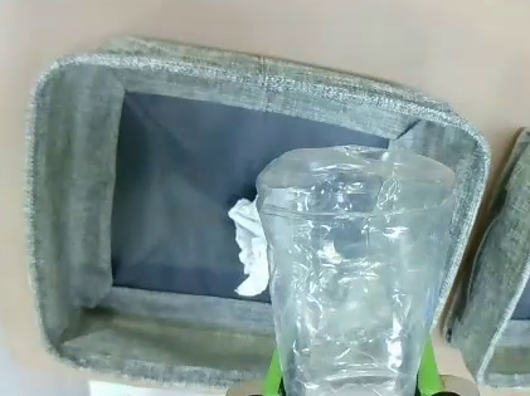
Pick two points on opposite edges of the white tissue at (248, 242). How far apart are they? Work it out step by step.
Physical size: about 7.2 cm
Edges: (244, 198), (253, 296)
Apparent size = sqrt((253 - 244)^2 + (296 - 198)^2) = 98 px
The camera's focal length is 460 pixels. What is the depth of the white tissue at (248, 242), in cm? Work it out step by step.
Depth = focal length * physical size / apparent size = 460 * 7.2 / 98 = 33.8 cm
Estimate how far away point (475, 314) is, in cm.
38.6
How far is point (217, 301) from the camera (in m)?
0.38
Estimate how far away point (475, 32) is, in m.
0.33
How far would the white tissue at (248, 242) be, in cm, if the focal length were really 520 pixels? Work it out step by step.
Depth = focal length * physical size / apparent size = 520 * 7.2 / 98 = 38.2 cm
